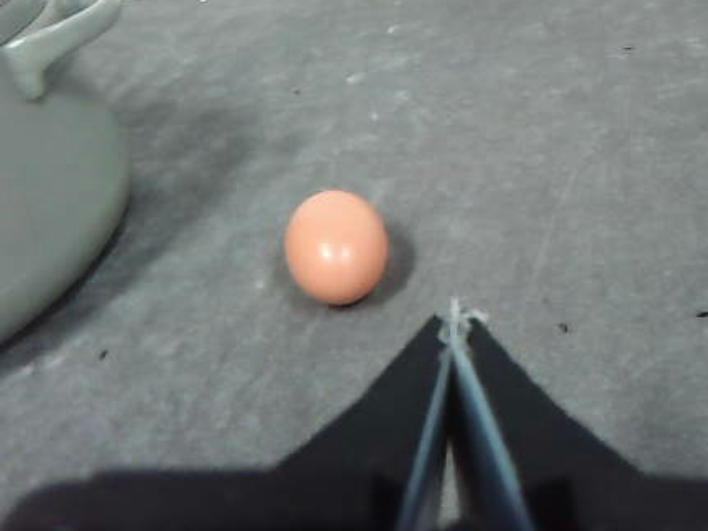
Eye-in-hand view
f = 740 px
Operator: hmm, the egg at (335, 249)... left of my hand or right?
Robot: For the egg at (335, 249), it's left.
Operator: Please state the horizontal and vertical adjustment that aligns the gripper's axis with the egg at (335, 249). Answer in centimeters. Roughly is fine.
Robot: Go 5 cm left and 6 cm down.
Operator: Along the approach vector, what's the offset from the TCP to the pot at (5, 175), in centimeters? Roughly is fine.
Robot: Roughly 16 cm ahead of the tips.
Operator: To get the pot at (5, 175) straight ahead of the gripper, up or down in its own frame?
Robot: Go down.
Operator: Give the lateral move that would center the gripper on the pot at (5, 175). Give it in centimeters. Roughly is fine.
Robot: It's 18 cm left.
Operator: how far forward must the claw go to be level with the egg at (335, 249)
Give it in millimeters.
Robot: About 152 mm along the axis.
